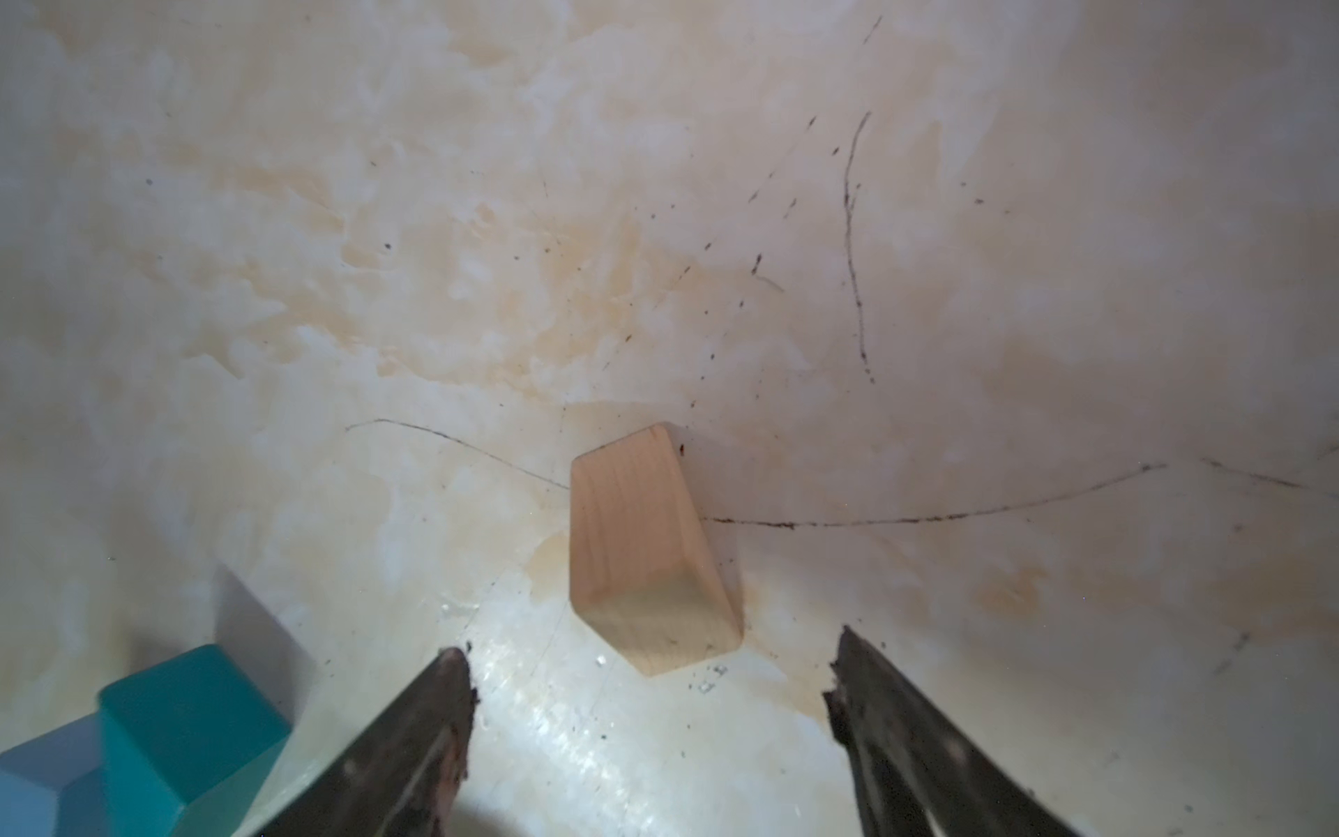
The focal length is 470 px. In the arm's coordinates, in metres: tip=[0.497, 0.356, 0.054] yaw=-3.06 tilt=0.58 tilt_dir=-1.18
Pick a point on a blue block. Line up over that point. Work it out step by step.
Blue block: at (192, 727)
Going straight down, the gripper lands at: (670, 638)
Offset right in the image ≈ -0.138 m
Offset up in the image ≈ -0.034 m
Image right, in the arm's axes = (cos(yaw), sin(yaw)) = (cos(-3.06), sin(-3.06)) = (-0.997, -0.082)
Image up, in the arm's axes = (-sin(yaw), cos(yaw)) = (0.082, -0.997)
Move = offset right × image right + offset up × image up = -0.138 × (-0.997, -0.082) + (-0.034) × (0.082, -0.997) = (0.135, 0.045) m
New position = tip + move = (0.497, 0.356) + (0.135, 0.045) = (0.632, 0.401) m
Length of the move = √(0.135² + 0.045²) = 0.142 m
Lined up to begin with (within 0.02 m)? 0.142 ≥ 0.02, so no
